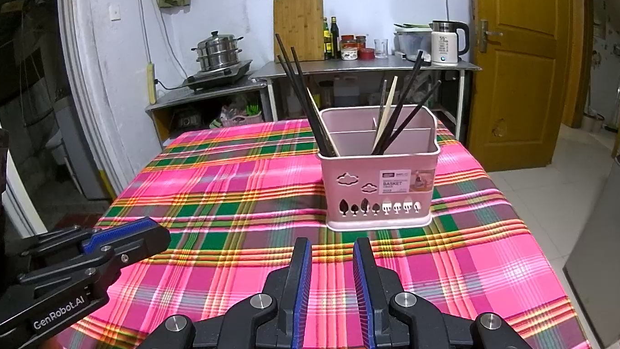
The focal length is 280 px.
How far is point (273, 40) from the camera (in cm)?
163.6
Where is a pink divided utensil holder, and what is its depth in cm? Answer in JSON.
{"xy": [385, 190], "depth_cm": 34.6}
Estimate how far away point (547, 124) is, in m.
1.520
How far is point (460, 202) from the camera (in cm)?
39.8
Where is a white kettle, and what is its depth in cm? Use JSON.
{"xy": [446, 53], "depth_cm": 123.1}
